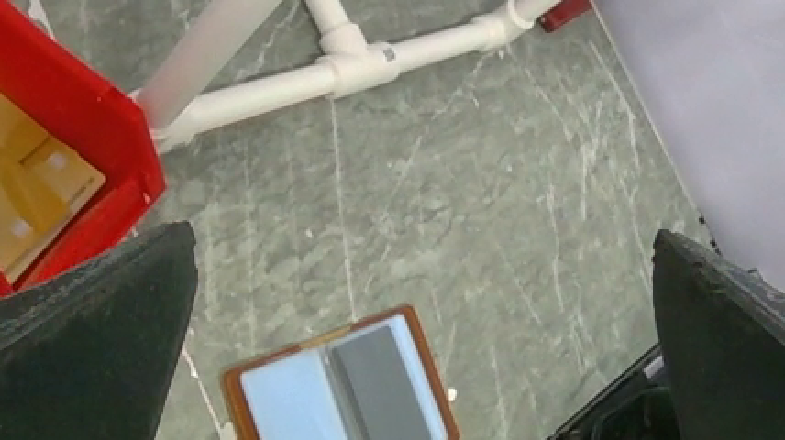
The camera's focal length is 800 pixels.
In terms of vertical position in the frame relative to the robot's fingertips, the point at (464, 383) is further down.
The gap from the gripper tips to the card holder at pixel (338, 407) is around 40.5 cm.
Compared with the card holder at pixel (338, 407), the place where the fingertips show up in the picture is higher.
